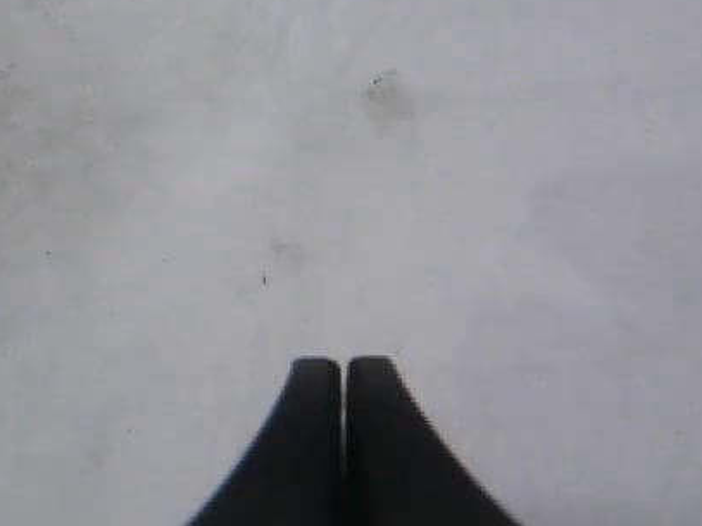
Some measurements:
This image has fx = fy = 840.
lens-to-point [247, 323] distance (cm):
23
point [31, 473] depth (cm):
21
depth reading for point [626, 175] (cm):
24
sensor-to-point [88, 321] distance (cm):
23
